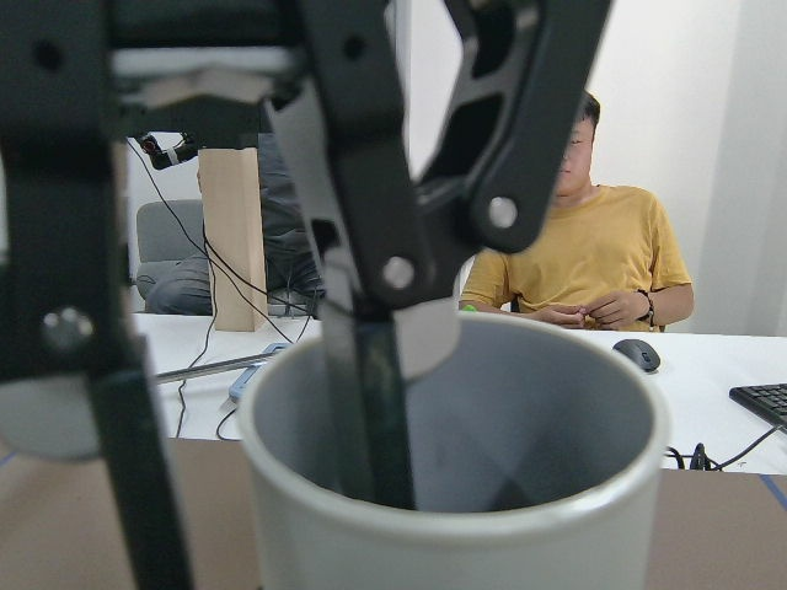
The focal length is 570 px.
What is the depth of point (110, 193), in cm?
10.5
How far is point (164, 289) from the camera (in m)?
1.420
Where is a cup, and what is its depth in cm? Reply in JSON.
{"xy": [539, 429], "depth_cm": 15.0}
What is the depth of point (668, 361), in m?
1.120
